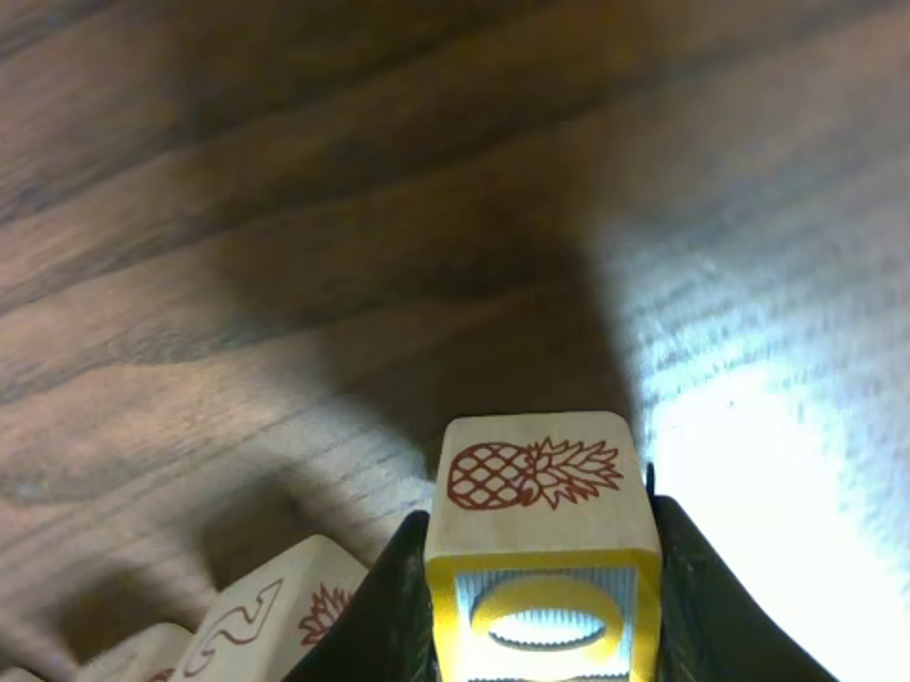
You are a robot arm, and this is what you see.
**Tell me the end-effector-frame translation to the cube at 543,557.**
Right 2mm, then up 15mm, then back 14mm

